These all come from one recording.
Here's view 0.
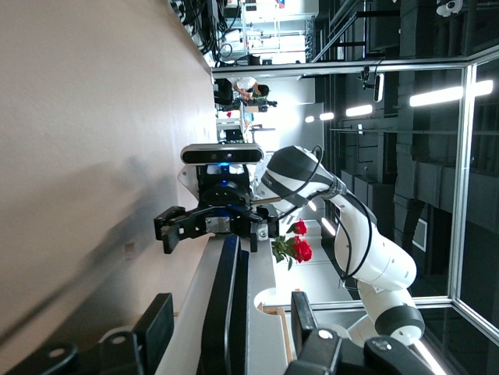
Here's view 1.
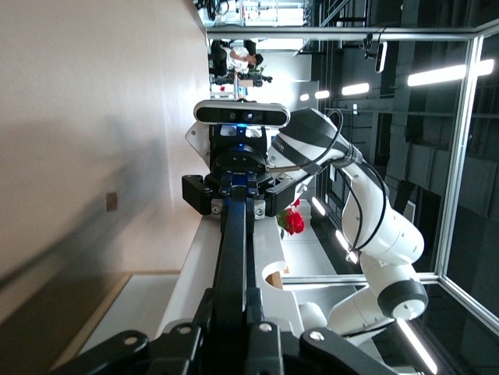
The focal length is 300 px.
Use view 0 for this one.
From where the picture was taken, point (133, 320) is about 16.2 inches away.
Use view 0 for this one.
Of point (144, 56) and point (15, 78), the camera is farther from point (144, 56).
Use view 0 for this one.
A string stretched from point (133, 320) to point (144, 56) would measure 16.6 inches.
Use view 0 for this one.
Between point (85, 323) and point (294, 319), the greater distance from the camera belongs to point (85, 323).
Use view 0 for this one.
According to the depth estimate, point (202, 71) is 45.7 inches from the camera.
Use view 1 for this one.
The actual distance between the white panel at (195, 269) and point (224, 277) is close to 2.7 inches.
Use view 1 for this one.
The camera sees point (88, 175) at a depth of 12.6 inches.
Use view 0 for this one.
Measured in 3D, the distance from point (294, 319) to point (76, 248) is 9.6 inches.
